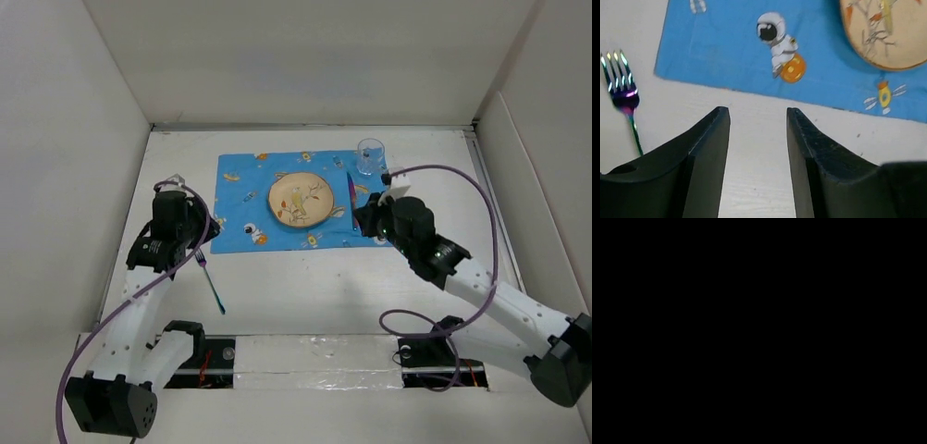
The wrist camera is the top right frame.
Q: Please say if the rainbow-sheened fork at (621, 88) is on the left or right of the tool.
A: Left, as far as I can tell.
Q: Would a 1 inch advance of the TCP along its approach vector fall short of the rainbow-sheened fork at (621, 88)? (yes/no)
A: yes
